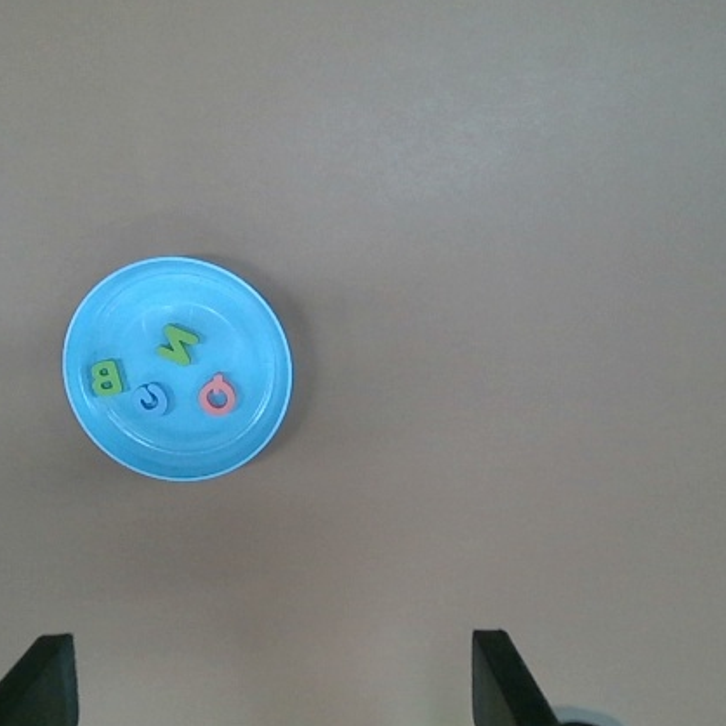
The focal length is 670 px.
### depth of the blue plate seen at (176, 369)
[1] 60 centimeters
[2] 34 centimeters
[1] 60 centimeters

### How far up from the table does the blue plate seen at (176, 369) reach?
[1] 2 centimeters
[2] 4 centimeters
[1] 2 centimeters

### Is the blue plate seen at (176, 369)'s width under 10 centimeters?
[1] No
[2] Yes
[1] No

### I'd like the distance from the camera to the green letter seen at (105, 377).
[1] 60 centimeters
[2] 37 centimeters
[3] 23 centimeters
[1] 60 centimeters

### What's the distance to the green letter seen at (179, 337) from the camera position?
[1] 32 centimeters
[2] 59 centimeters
[2] 59 centimeters

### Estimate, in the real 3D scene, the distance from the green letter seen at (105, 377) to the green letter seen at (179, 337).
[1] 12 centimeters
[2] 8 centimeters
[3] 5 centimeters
[2] 8 centimeters

